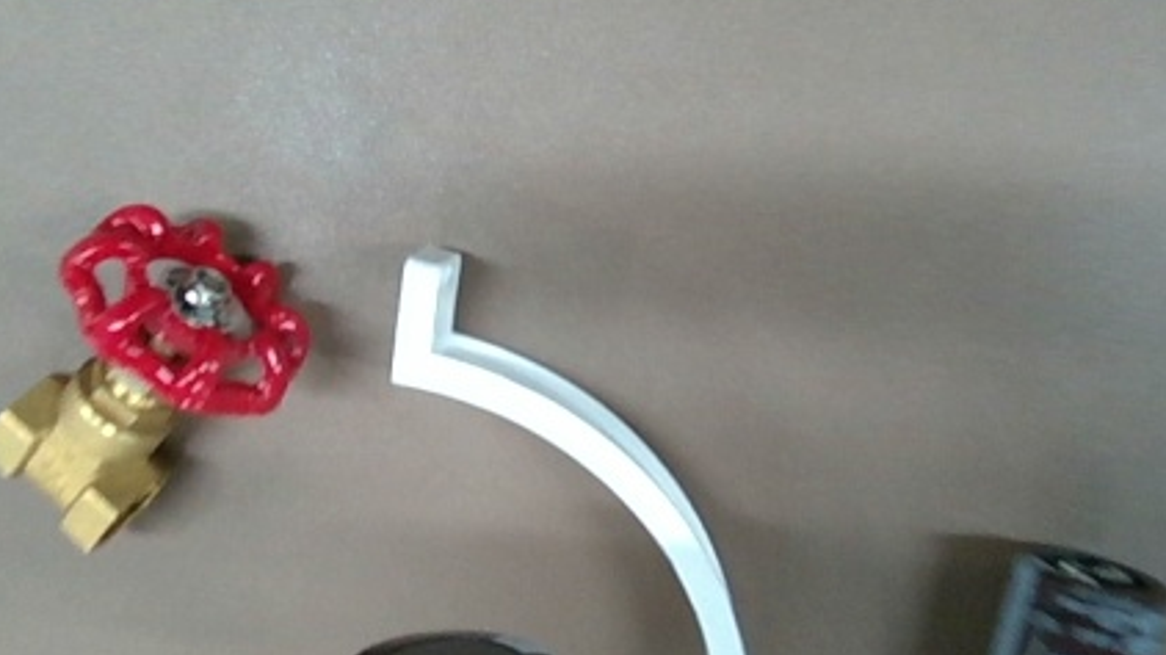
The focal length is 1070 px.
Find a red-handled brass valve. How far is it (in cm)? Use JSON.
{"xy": [192, 330], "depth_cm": 20.3}
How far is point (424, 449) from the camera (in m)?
0.246
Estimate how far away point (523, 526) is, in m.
0.246
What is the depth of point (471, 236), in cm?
23.6
